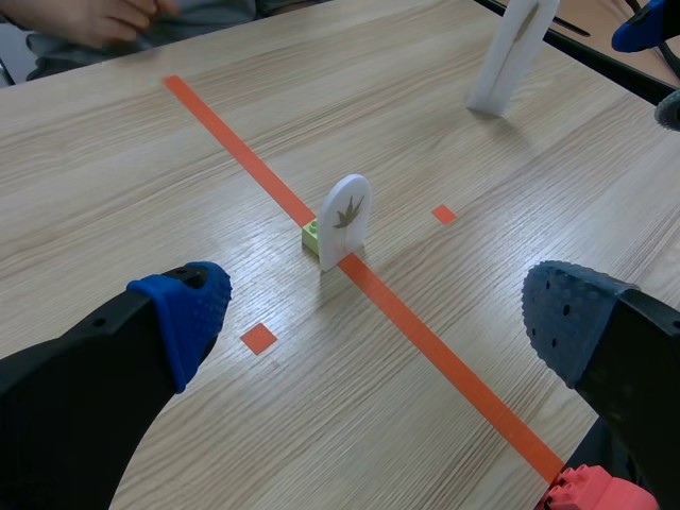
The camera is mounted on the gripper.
Q: distance between the spot at (142, 55) and the spot at (7, 145), in m? Leave out the unit.
0.18
Which one is farther, camera-wise: the spot at (513, 243) or the spot at (138, 273)?
spot at (513, 243)
What is the depth value of the spot at (343, 281), in m? Leave out the unit.
0.35
Okay, the spot at (7, 145) versus the spot at (142, 55): which one's closer to the camera?
spot at (7, 145)
What's the depth to the spot at (51, 326), in m? Leave out the unit.
0.30
Please determine how far apart the spot at (343, 281) and the spot at (658, 23) are. Answer in m. Leave out the unit.
0.28
How far back from the lens is the spot at (658, 23), in m? Leave out the unit.
0.28
